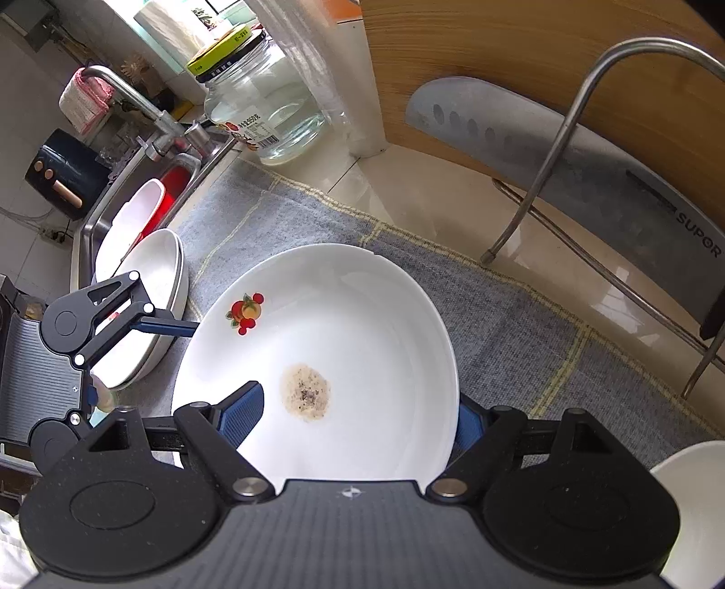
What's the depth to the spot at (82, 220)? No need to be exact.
Close to 86 cm.
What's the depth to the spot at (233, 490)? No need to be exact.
Close to 5 cm.
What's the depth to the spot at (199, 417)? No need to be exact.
Close to 8 cm.
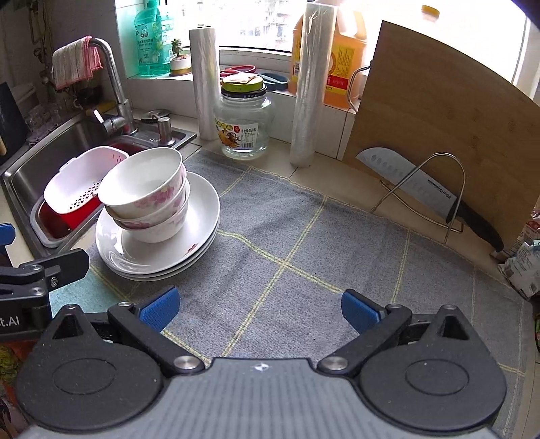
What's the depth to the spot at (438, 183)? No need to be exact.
Close to 30 cm.
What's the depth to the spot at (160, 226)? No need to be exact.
Close to 27 cm.
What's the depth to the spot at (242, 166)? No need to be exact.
Close to 45 cm.
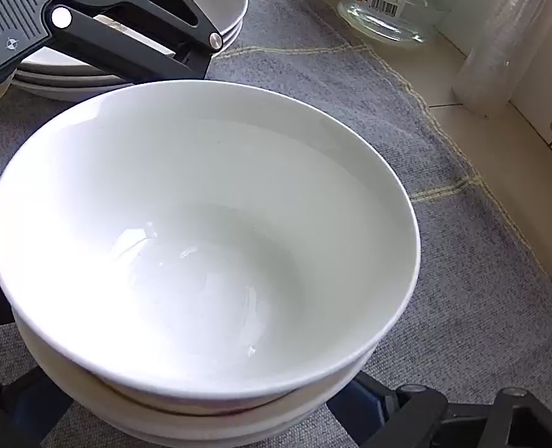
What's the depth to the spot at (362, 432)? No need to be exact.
Close to 11 cm.
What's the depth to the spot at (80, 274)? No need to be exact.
Close to 12 cm.
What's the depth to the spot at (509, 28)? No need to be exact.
Close to 29 cm.
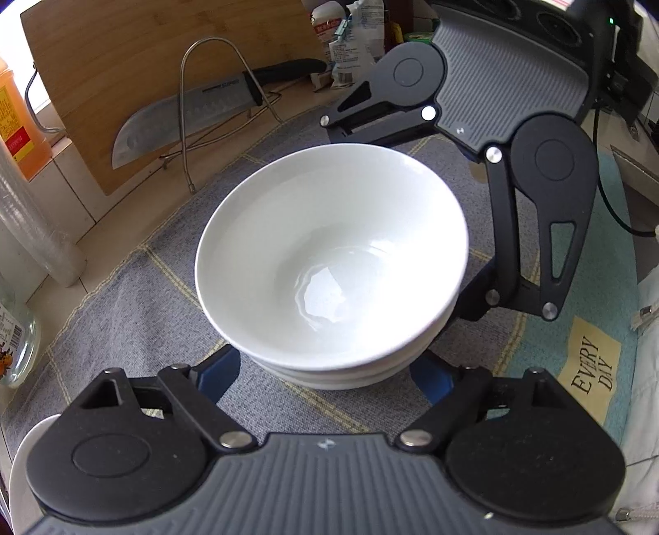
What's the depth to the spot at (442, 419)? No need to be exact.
Close to 7 cm.
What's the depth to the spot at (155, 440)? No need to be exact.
Close to 5 cm.
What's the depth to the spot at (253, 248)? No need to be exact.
Close to 15 cm.
